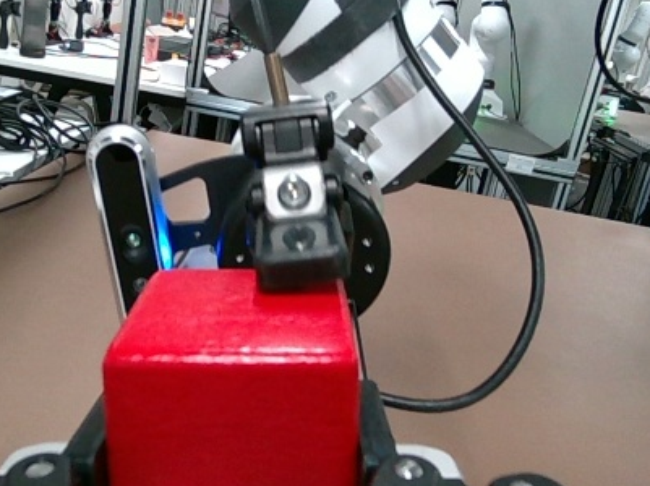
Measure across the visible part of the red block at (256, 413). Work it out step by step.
Actual size ≈ 4.9 cm
Opposite edges: (106, 413), (357, 413)
Apparent size = 357 - 106 = 251 px
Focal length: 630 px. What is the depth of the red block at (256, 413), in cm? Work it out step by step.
Depth = focal length × actual size / apparent size = 630 × 4.9 / 251 = 12.3 cm
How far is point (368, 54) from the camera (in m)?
0.373
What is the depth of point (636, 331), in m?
0.822
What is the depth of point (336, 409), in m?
0.120
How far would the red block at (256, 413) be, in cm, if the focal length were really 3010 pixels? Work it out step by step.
Depth = focal length × actual size / apparent size = 3010 × 4.9 / 251 = 58.8 cm
